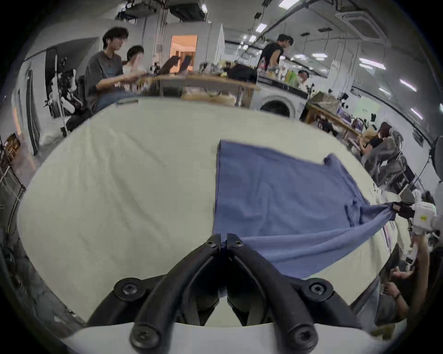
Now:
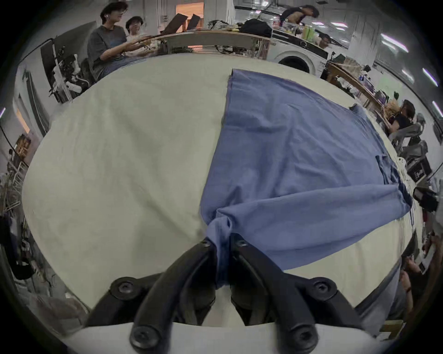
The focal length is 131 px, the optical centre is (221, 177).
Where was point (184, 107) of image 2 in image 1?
[183, 194]
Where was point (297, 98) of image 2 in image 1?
[276, 171]
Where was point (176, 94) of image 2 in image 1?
[173, 174]
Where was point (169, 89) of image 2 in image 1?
[167, 165]
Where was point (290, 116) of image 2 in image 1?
[267, 196]
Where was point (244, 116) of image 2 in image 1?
[231, 204]
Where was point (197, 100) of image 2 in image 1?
[192, 184]
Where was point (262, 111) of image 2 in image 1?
[245, 196]
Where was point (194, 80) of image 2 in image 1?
[188, 153]
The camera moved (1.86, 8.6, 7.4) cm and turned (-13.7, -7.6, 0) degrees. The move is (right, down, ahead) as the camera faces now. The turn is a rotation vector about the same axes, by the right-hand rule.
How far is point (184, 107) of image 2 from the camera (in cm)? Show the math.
Match in image 1: (183, 194)
Lens distortion: too large to triangulate
Estimated depth: about 19.2 cm
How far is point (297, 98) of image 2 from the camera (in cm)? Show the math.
Match in image 1: (276, 171)
Lens distortion: too large to triangulate
Estimated depth: about 23.2 cm
